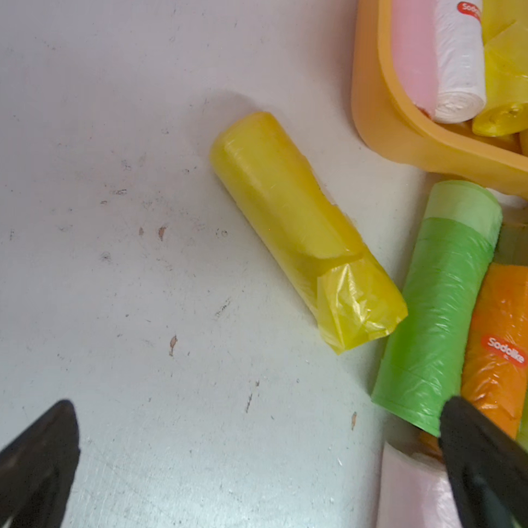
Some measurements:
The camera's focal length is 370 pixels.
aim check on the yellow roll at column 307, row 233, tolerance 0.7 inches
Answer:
no
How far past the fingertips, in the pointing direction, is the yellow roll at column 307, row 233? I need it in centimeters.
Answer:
It's 11.3 centimeters.
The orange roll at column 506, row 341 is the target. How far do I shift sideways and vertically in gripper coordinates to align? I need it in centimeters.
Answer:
In the end effector's frame, pointing the fingers straight at the orange roll at column 506, row 341 calls for a shift of 15.1 centimeters to the right and 7.5 centimeters down.
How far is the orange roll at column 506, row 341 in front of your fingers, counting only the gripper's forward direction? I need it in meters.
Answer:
Something like 0.101 meters.
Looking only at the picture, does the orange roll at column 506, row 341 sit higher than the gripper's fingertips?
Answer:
Yes.
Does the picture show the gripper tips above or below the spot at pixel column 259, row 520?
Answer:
In the picture, the gripper tips are above the spot at pixel column 259, row 520.
